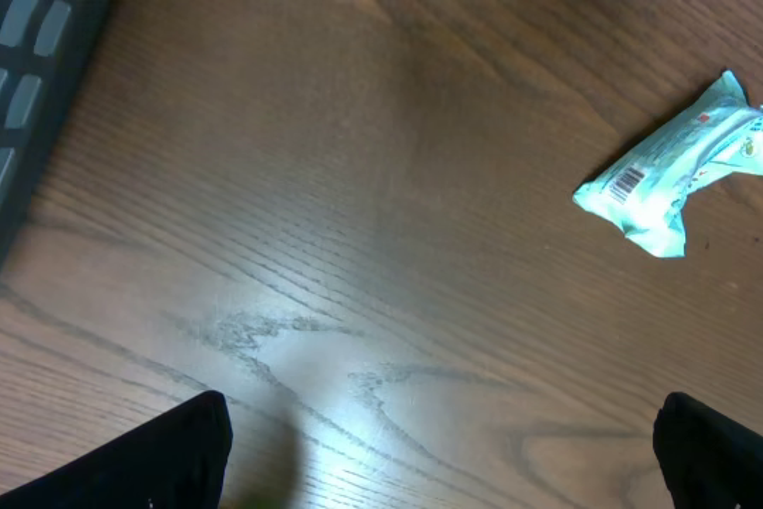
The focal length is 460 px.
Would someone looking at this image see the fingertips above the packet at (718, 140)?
no

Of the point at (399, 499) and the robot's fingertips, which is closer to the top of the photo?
the robot's fingertips

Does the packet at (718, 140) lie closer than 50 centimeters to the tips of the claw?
yes

